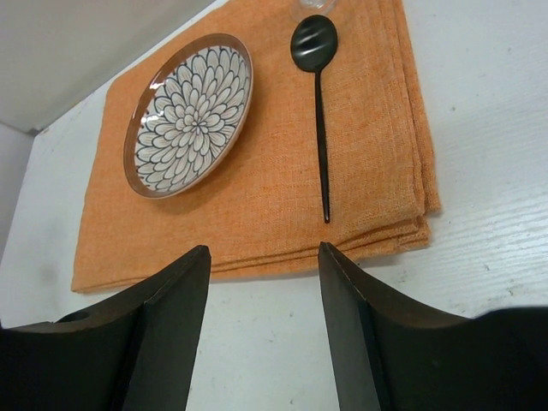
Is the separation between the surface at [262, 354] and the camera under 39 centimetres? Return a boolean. true
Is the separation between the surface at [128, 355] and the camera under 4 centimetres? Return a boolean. false
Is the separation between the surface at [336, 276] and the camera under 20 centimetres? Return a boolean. true
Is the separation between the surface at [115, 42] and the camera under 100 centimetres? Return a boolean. true
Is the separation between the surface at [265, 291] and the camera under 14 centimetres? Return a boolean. false
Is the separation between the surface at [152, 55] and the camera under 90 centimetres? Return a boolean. true
